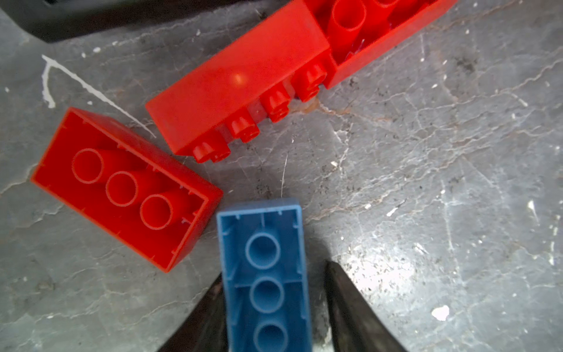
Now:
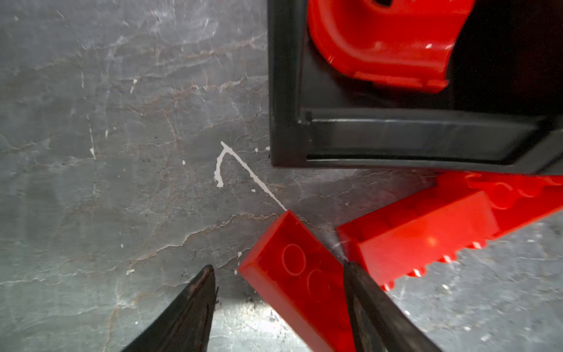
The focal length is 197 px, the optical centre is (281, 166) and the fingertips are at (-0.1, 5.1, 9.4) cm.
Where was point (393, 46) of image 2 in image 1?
out of view
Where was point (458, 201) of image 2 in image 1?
[268, 20]
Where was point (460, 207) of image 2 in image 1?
[270, 26]
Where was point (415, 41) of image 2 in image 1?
out of view
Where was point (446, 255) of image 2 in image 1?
[268, 96]
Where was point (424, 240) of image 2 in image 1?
[228, 79]
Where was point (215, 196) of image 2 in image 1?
[49, 119]
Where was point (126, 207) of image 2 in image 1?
out of view
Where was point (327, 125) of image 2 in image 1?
out of view
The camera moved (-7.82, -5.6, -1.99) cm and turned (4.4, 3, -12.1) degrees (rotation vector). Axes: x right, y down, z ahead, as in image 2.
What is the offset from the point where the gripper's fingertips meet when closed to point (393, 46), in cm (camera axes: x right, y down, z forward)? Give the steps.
In image 1: out of view, so can't triangulate
Estimated depth ≈ 10.2 cm
Right of the camera ≈ 5.8 cm
Down from the camera ≈ -5.8 cm
From the fingertips = (right, down, depth) - fingertips = (5.8, -5.8, 10.2) - (-0.1, 5.1, 9.4) = (5.9, -10.9, 0.8) cm
Would the fingertips close on that exact spot? no
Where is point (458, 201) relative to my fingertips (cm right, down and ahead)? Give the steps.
In image 1: (268, 20)
Lens distortion: small
Corrected for the turn = (268, 20) rotated by (-4.4, -3, 12.1) degrees = (286, 41)
Parallax in x = 286 - 458 = -172 px
Pixels from centre = 286 - 281 = 5 px
Depth = (focal length · move right - pixels from centre · move ahead) / parallax = (197 · (-7.82) - 5 · (-1.99)) / (-172) = (-1540.54 - (-9.95)) / (-172) = -1530.59 / (-172) = 8.9 cm
Right of the camera = (x - centre x) · depth / focal length = (458 - 281) · 8.9 / 197 = 8.0 cm
Down from the camera = (y - centre y) · depth / focal length = (201 - 166) · 8.9 / 197 = 1.6 cm
From the fingertips = (right, down, depth) - fingertips = (8.0, 1.6, 8.9) - (-0.1, 5.1, 9.4) = (8.1, -3.5, -0.5) cm
Would the fingertips close on that exact spot? no
